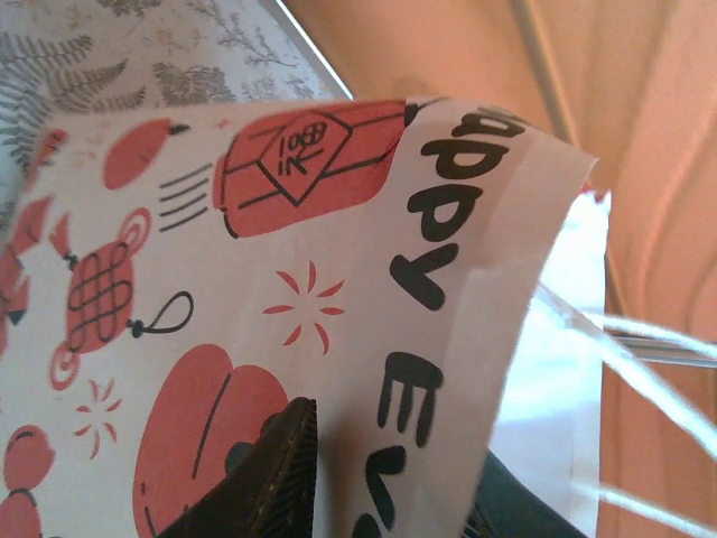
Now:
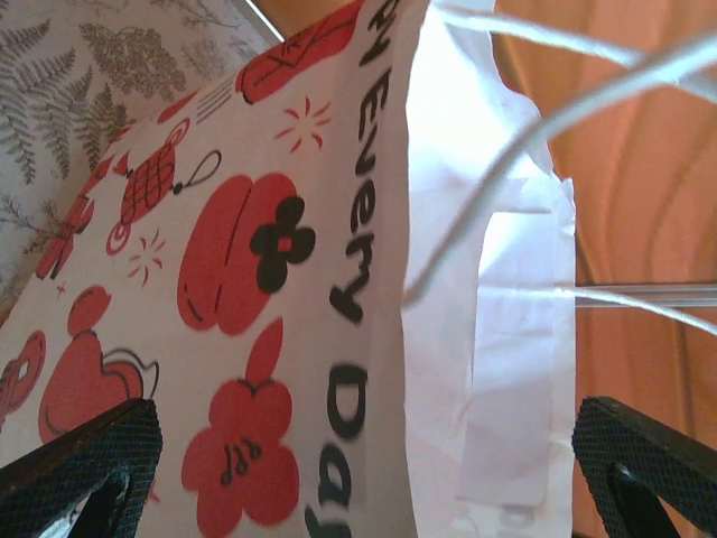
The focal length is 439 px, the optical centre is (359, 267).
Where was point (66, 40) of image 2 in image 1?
[139, 78]
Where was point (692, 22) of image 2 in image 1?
out of view
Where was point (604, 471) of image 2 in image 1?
on the gripper
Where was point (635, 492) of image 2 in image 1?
on the gripper
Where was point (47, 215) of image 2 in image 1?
hidden
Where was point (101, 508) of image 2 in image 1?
on the gripper
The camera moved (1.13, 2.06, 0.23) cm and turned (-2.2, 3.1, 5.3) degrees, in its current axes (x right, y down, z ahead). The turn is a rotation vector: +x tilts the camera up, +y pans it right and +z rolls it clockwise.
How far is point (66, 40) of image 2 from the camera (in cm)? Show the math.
In image 1: (139, 78)
Lens distortion: small
With the camera's turn undone = (139, 78) rotated by (2.2, -3.1, -5.3) degrees = (86, 75)
Shift in y = 75 - 40 = 35 px
Pixels from centre = 75 - 267 = -192 px
Depth = (focal length · move down - pixels from centre · move ahead) / shift = (439 · 2.06 - (-192) · 0.23) / 35 = (904.34 - (-44.16)) / 35 = 948.5 / 35 = 27.1 cm
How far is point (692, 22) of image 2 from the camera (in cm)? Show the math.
In image 1: out of view, so can't triangulate
Estimated depth ≈ 38.0 cm
